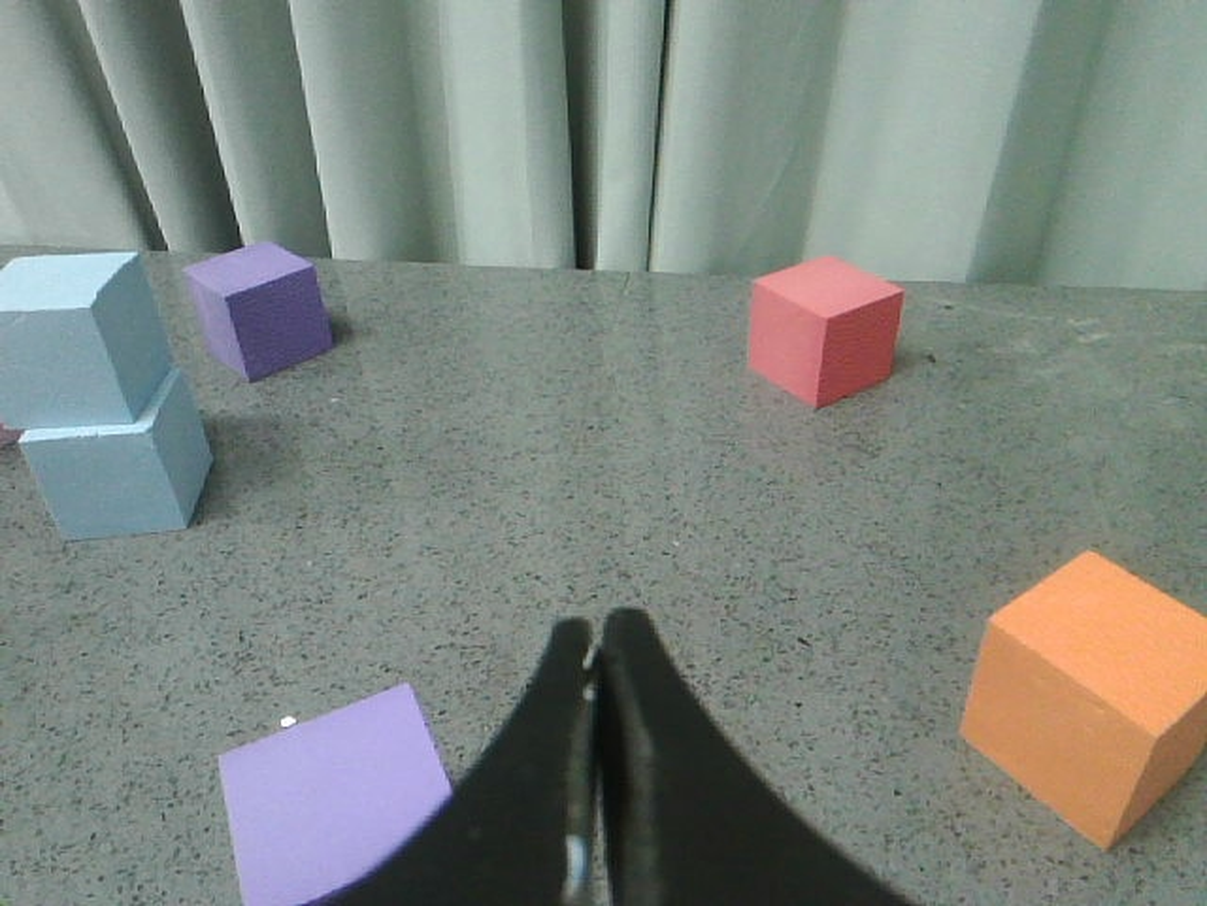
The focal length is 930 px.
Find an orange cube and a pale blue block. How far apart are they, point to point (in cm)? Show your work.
Orange cube: pixel (1087, 699), depth ≈ 29.5 cm
Pale blue block: pixel (85, 357), depth ≈ 41.7 cm
Offset in the image plane ≈ 40.0 cm
Depth offset = 41.7 - 29.5 = 12.2 cm
Distance = √(offset in the image plane² + depth offset²) = √(40.0² + 12.2²) = 41.8 cm
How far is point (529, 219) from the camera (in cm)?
69.2
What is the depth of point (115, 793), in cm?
34.4
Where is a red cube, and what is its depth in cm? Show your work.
Position in the image: (823, 316)
Edge pixels: (751, 324), (894, 339)
Apparent size = √((894 - 751)² + (339 - 324)²) = 144 px
Actual size ≈ 8.2 cm
Depth = focal length × actual size / apparent size = 930 × 8.2 / 144 = 53.0 cm
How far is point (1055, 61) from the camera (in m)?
0.591
